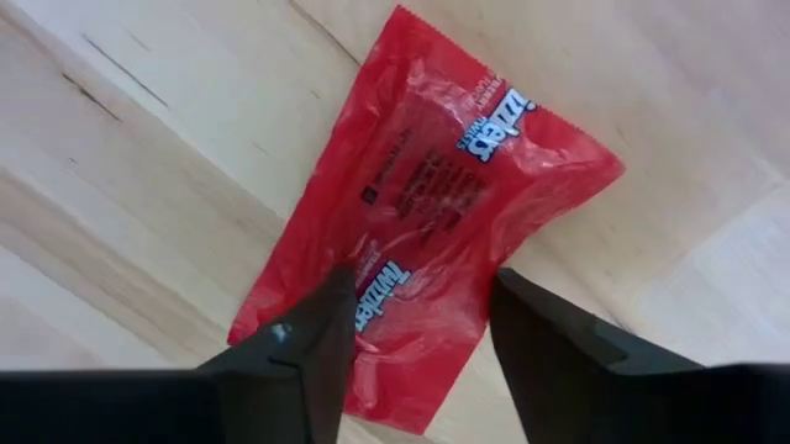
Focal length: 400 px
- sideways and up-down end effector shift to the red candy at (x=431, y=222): Left: 0.2 cm; up: 2.4 cm.
